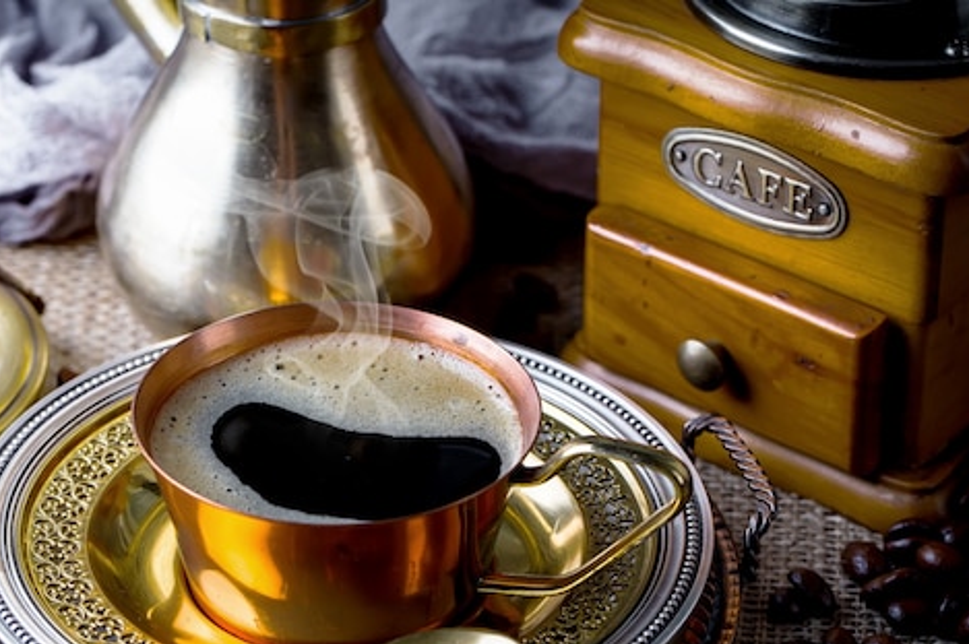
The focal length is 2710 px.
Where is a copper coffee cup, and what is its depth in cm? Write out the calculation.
Location: (364, 556)
Endpoints: (166, 506), (678, 510)
Apparent size = sqrt((678 - 166)**2 + (510 - 506)**2) = 512 px
Real size ~ 11.1 cm
Depth = focal length * real size / apparent size = 2710 * 11.1 / 512 = 58.8 cm
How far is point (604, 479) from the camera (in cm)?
65.0
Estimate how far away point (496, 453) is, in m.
0.604
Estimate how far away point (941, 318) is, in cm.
68.0
